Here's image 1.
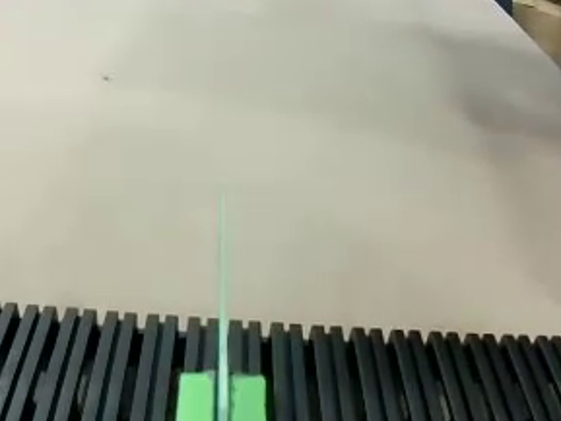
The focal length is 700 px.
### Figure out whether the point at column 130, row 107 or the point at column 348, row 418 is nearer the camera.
The point at column 348, row 418

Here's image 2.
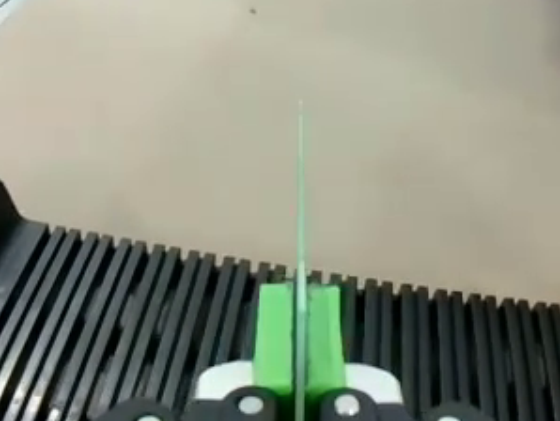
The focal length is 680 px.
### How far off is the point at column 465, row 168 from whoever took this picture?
About 39.1 centimetres

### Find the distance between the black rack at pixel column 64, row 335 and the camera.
About 25.6 centimetres

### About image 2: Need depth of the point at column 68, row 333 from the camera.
About 25.6 centimetres

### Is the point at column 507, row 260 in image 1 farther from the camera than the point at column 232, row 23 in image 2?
No

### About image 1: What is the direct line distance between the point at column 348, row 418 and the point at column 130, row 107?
About 29.9 centimetres

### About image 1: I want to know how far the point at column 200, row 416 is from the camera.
About 12.8 centimetres

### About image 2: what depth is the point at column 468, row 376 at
About 25.9 centimetres

